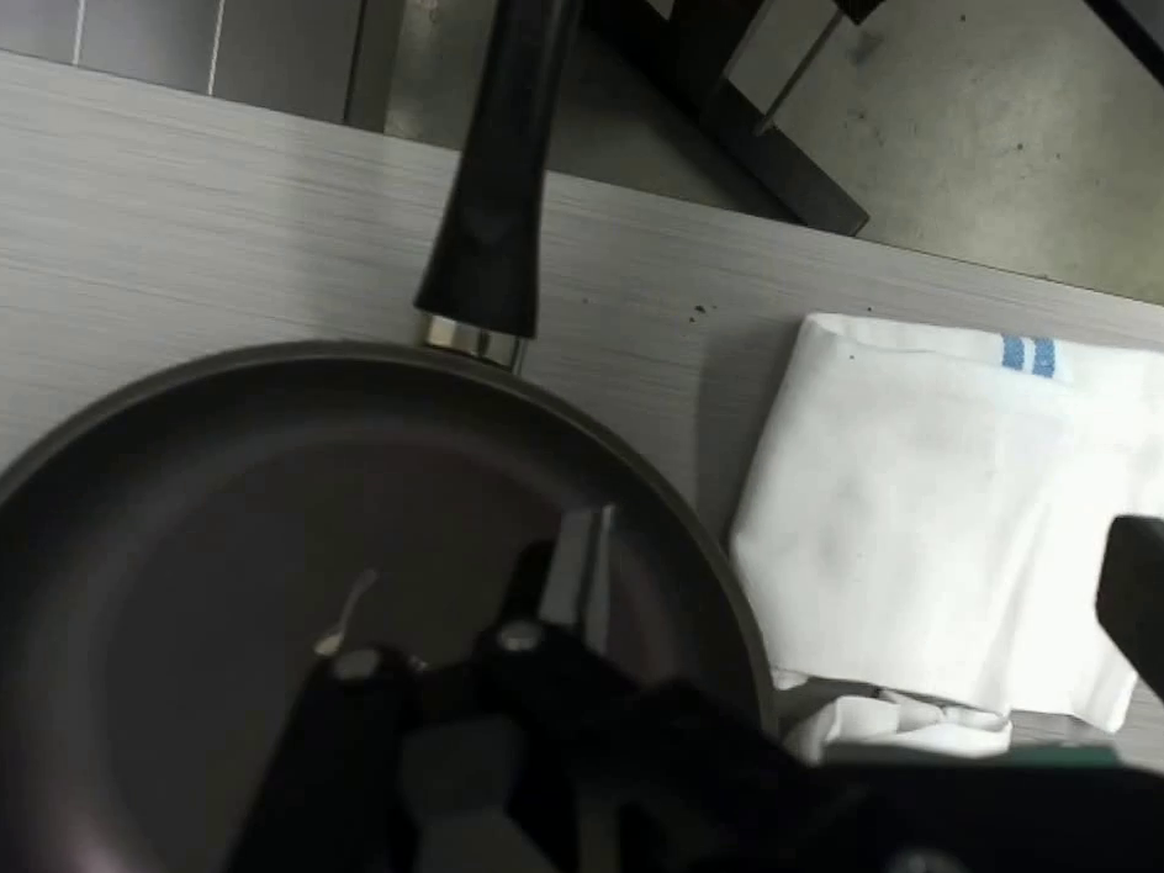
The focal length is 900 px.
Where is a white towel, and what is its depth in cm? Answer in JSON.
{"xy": [961, 448], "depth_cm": 38.4}
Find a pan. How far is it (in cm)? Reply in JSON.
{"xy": [299, 495], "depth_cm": 36.8}
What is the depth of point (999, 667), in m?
0.397
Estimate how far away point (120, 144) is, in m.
0.354
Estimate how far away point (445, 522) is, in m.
0.375
